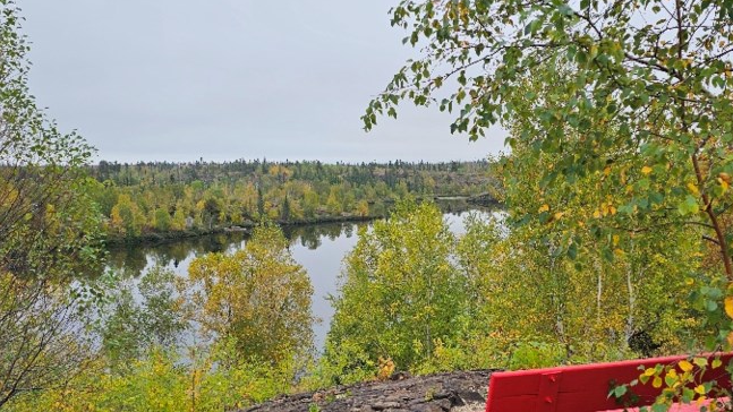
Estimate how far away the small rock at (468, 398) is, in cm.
670.7
